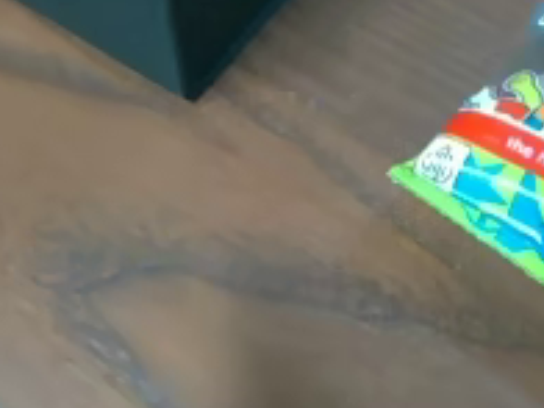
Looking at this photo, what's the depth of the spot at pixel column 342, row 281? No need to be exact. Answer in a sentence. The estimated depth of the spot at pixel column 342, row 281 from the camera is 20cm.
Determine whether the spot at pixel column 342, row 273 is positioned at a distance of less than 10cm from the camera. no
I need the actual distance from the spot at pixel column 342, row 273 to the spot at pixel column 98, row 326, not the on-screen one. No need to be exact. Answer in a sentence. The distance separating the spot at pixel column 342, row 273 and the spot at pixel column 98, row 326 is roughly 5cm.
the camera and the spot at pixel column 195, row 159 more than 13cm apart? yes
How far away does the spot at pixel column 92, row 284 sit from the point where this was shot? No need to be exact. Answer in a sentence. The camera sees the spot at pixel column 92, row 284 at a depth of 21cm.
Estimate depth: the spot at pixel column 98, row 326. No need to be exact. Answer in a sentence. The spot at pixel column 98, row 326 has a depth from the camera of 20cm.
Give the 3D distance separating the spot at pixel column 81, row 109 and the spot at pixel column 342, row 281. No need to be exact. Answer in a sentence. A string stretched from the spot at pixel column 81, row 109 to the spot at pixel column 342, row 281 would measure 8cm.
